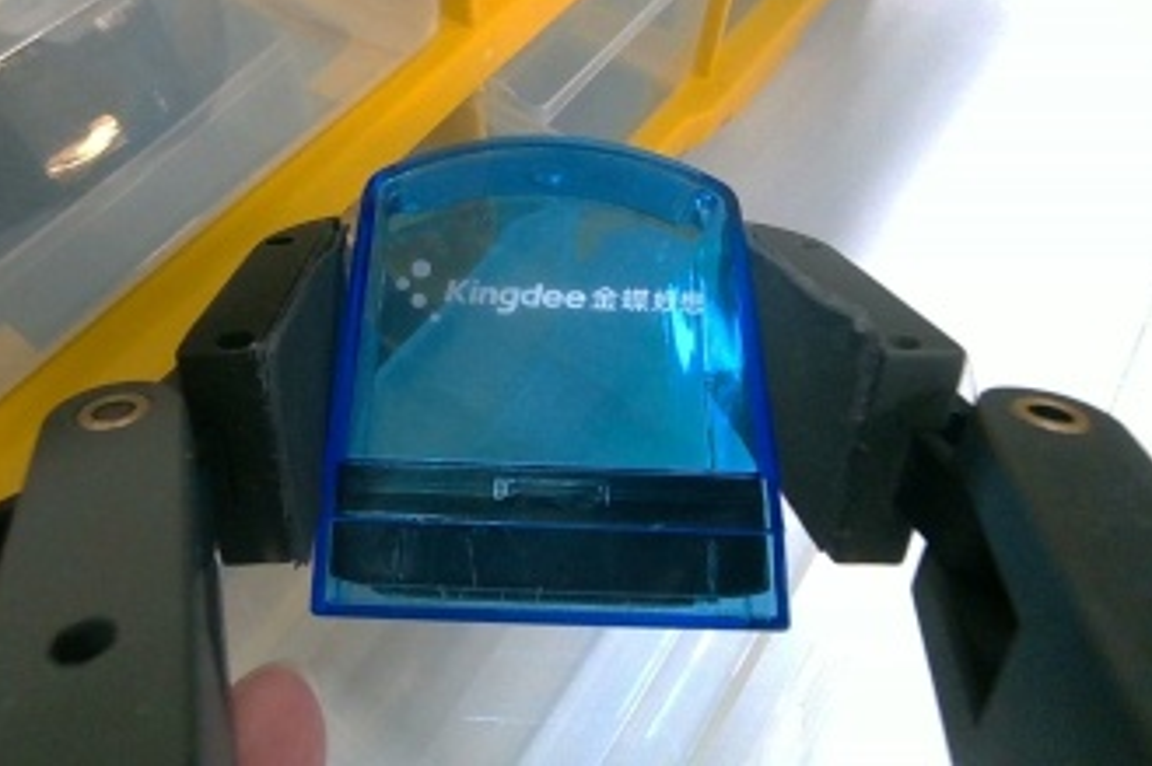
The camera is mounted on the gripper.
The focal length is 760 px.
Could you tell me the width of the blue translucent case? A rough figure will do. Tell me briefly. 0.05 m, roughly.
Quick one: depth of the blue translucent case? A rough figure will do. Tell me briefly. Looks like 0.08 m.
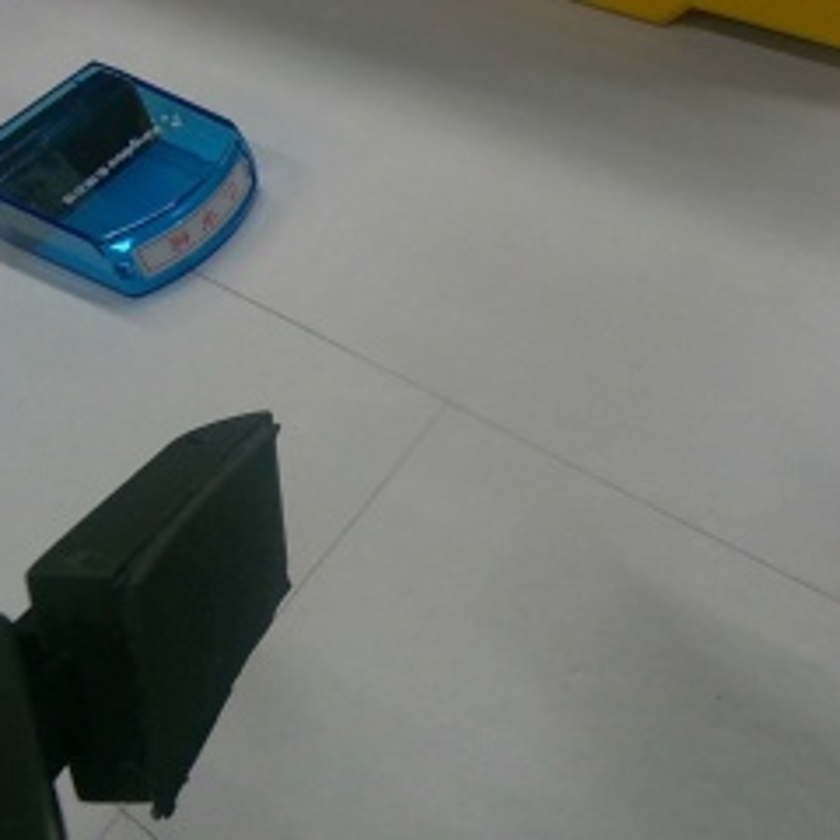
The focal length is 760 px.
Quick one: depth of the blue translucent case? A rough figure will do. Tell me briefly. Looks like 0.19 m.
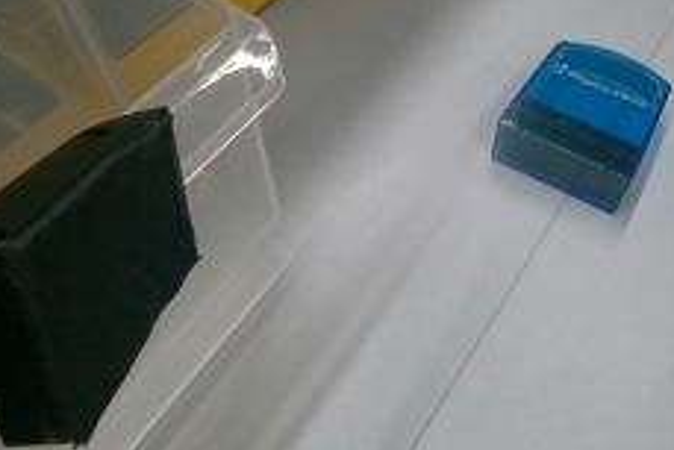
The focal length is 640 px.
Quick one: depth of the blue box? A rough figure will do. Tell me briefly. Looks like 0.23 m.
